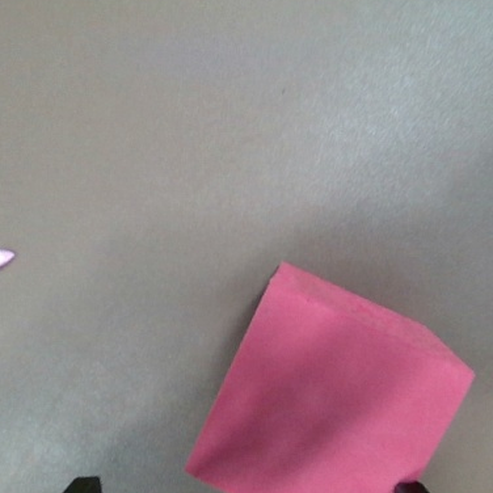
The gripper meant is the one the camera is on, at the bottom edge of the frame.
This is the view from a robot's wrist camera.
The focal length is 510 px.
The side offset from the fingertips to the red cube at pixel (x=328, y=407) works out to two centimetres right.
For the arm to point straight at the red cube at pixel (x=328, y=407), its up/down shift in the gripper's own frame is three centimetres up.
